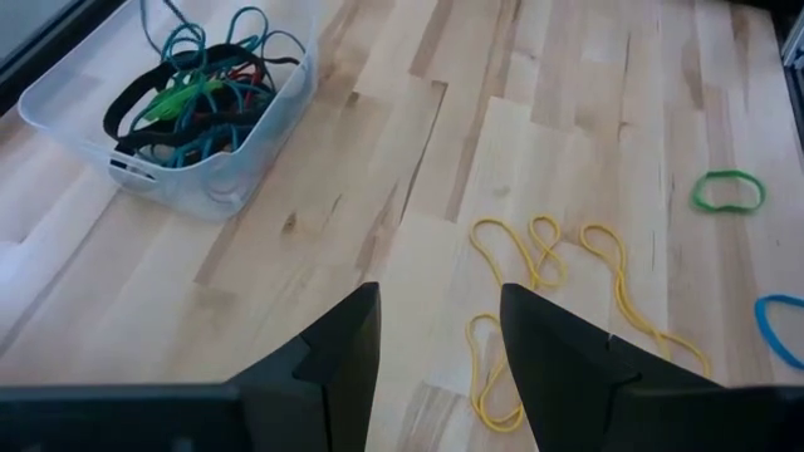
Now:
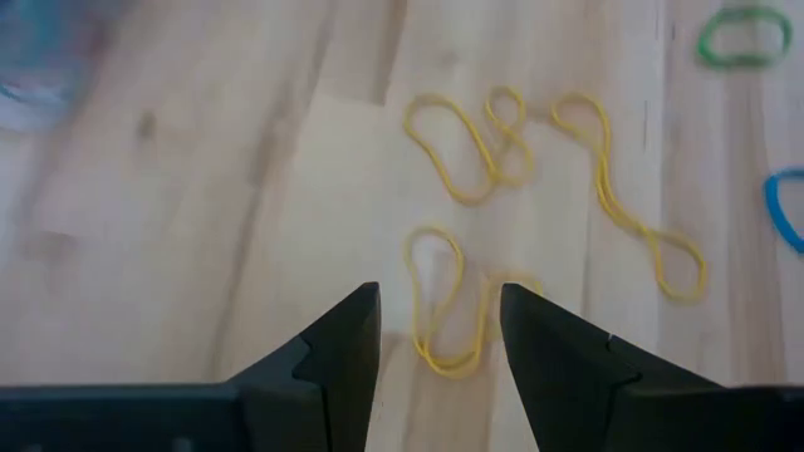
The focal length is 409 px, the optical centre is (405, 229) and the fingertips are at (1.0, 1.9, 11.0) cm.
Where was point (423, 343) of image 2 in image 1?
[479, 403]
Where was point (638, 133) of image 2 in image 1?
[648, 257]
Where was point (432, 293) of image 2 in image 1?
[487, 364]
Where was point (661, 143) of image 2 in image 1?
[666, 264]
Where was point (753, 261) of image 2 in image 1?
[749, 366]
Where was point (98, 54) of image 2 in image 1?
[265, 173]
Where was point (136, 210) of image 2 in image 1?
[277, 280]
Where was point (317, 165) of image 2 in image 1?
[405, 260]
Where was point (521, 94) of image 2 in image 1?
[557, 222]
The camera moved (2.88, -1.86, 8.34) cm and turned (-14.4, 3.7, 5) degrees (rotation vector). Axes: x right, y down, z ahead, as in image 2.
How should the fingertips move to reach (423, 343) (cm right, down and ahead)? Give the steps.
Same point in image 1: (479, 403)
Lens distortion: small
Corrected for the turn = (479, 403) rotated by (14.4, -3.7, -5) degrees = (457, 285)
Shift in y = 285 − 343 = -58 px
Pixels from centre = 285 − 229 = 56 px
Depth = (focal length × move down − pixels from centre × move ahead) ÷ shift = (409 × (-1.86) − 56 × 8.34) ÷ (-58) = (-760.74 − 467.04) ÷ (-58) = -1227.78 ÷ (-58) = 21.2 cm
Right of the camera = (x − centre x) × depth ÷ focal length = (423 − 405) × 21.2 ÷ 409 = 0.9 cm
Down from the camera = (y − centre y) × depth ÷ focal length = (343 − 229) × 21.2 ÷ 409 = 5.9 cm
From the fingertips = (right, down, depth) − fingertips = (0.9, 5.9, 21.2) − (1.0, 1.9, 11.0) = (-0.1, 4.0, 10.2) cm
Between the fingers? no
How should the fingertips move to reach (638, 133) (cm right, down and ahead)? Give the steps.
Same point in image 1: (648, 257)
Lens distortion: small
Corrected for the turn = (648, 257) rotated by (14.4, -3.7, -5) degrees = (615, 134)
Shift in x = 615 − 638 = -23 px
Pixels from centre = 615 − 405 = 210 px
Depth = (focal length × move right − pixels from centre × move ahead) ÷ shift = (409 × 2.88 − 210 × 8.34) ÷ (-23) = (1177.92 − 1751.4) ÷ (-23) = -573.48 ÷ (-23) = 24.9 cm
Right of the camera ≈ 14.4 cm
Down from the camera ≈ -5.9 cm
From the fingertips = (right, down, depth) − fingertips = (14.4, -5.9, 24.9) − (1.0, 1.9, 11.0) = (13.4, -7.8, 13.9) cm
Between the fingers? no
